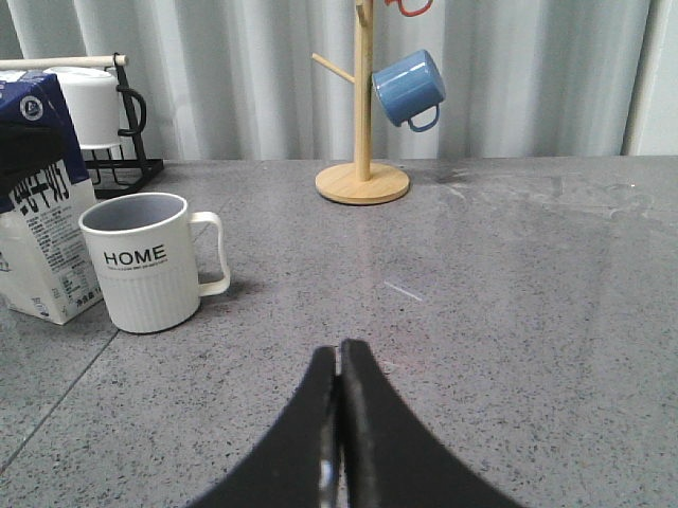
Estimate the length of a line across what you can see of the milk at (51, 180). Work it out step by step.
Real size ≈ 20.7 cm
Edges: (51, 73), (51, 322)
Size in the image = 322 − 73 = 249 px
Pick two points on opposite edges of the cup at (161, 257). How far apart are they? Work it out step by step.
Real size ≈ 11.9 cm
Edges: (139, 192), (183, 321)
Size in the image = √((183 − 139)² + (321 − 192)²) = 136 px
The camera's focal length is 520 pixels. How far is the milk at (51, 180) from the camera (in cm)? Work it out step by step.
Depth = focal length × real size / size in the image = 520 × 20.7 / 249 = 43.2 cm
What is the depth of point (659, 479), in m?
0.289
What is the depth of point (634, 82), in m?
0.744
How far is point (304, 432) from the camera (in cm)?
7.8
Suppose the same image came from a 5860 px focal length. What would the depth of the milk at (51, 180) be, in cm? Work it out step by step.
Depth = focal length × real size / size in the image = 5860 × 20.7 / 249 = 487.2 cm
